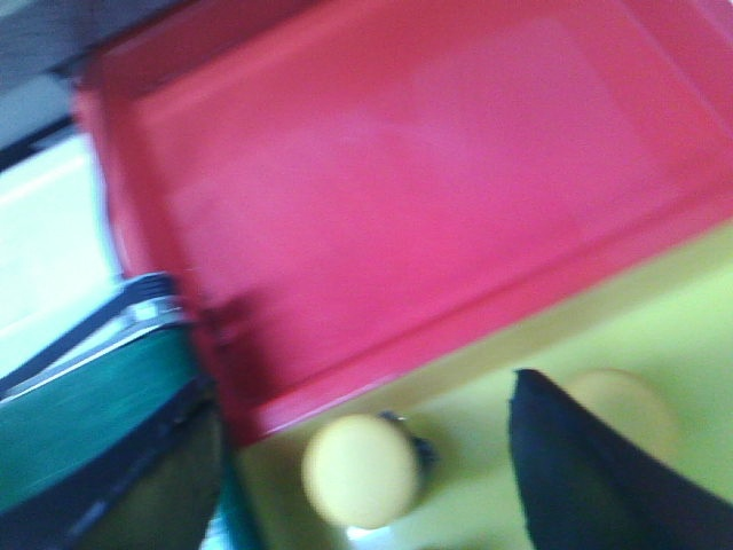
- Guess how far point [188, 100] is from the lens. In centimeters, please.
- 36.2 centimeters
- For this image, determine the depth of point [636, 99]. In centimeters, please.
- 29.8 centimeters
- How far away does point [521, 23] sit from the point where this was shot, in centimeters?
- 32.8 centimeters
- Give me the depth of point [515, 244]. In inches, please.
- 11.4 inches
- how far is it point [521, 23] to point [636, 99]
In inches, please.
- 3.1 inches
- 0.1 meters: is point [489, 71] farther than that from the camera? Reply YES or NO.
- YES
